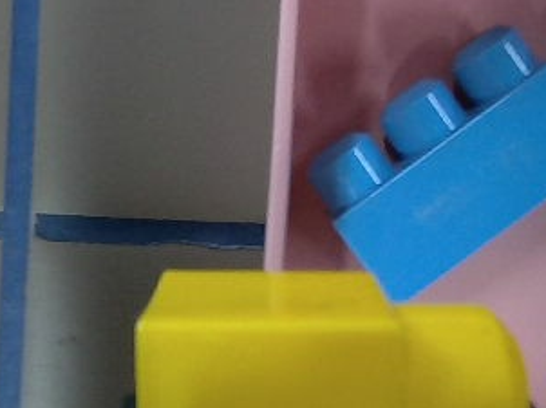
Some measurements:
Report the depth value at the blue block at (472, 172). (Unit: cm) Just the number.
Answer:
28.3
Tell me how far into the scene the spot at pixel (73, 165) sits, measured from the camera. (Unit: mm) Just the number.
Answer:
314
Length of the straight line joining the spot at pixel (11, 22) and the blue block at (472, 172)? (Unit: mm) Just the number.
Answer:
176
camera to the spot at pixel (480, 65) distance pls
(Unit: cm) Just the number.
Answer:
29.0
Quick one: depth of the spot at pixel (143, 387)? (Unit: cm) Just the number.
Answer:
12.0
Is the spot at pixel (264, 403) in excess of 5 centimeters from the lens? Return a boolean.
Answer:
True
